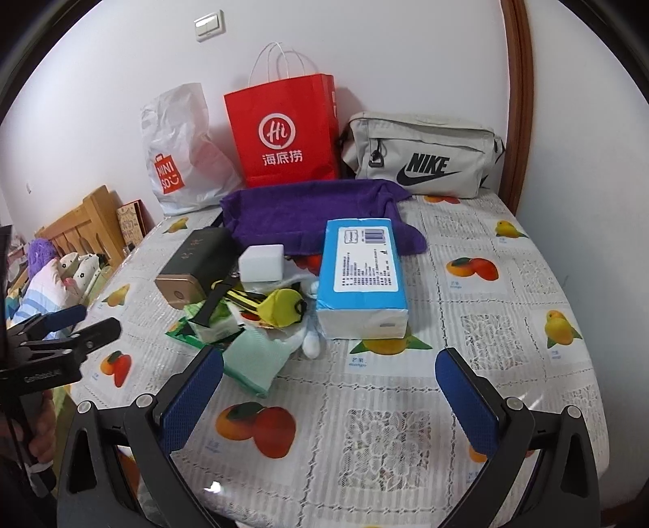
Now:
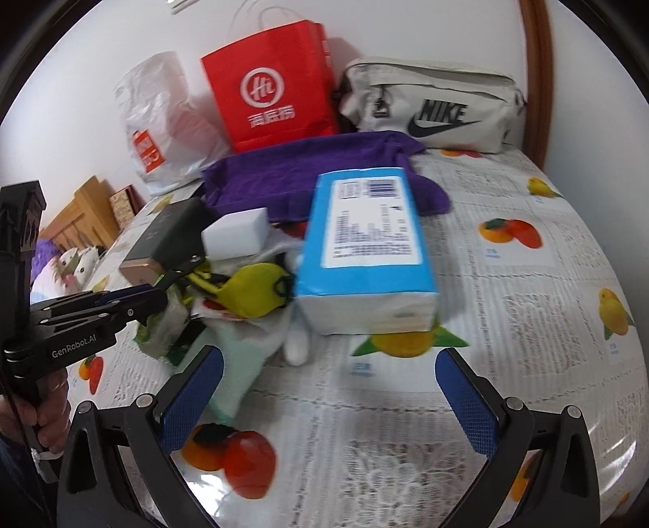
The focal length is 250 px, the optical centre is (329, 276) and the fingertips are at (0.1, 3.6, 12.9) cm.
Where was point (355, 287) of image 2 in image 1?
[356, 305]
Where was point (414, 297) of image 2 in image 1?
[395, 312]
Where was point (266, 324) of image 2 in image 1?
[289, 331]
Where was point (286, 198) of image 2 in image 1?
[300, 236]
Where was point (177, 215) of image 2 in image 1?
[210, 241]
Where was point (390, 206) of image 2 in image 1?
[379, 250]
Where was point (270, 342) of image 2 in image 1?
[293, 343]
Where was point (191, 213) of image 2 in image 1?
[221, 240]
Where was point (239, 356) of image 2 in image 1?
[270, 351]
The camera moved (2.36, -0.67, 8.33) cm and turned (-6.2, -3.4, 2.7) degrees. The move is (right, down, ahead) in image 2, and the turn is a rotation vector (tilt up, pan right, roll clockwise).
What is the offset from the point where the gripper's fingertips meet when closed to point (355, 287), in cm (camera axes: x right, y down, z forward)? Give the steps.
Match in image 1: (356, 305)
Lens distortion: too large to triangulate
Depth ≈ 14.9 cm
Right of the camera = (x − centre x) × depth / focal length = (355 − 329) × 14.9 / 250 = 1.5 cm
Down from the camera = (y − centre y) × depth / focal length = (287 − 276) × 14.9 / 250 = 0.7 cm
Offset = (right, down, depth) − fingertips = (1.5, 0.7, 14.9) − (0.1, 3.6, 12.9) = (1.4, -2.9, 2.0) cm
Between the fingers? no
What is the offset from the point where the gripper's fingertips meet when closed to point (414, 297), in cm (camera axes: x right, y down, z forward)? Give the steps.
Match in image 1: (395, 312)
Lens distortion: small
With the camera's turn undone = (395, 312) rotated by (6.2, 3.4, -2.7) degrees = (411, 282)
Shift in y = 282 − 297 = -15 px
Pixels from centre = 282 − 276 = 6 px
Depth = (focal length × move down − pixels from centre × move ahead) / shift = (250 × (-0.67) − 6 × 8.33) / (-15) = (-167.5 − 49.98) / (-15) = -217.48 / (-15) = 14.5 cm
Right of the camera ≈ 5.1 cm
Down from the camera ≈ 1.3 cm
Offset = (right, down, depth) − fingertips = (5.1, 1.3, 14.5) − (0.1, 3.6, 12.9) = (5.0, -2.3, 1.6) cm
Between the fingers? no
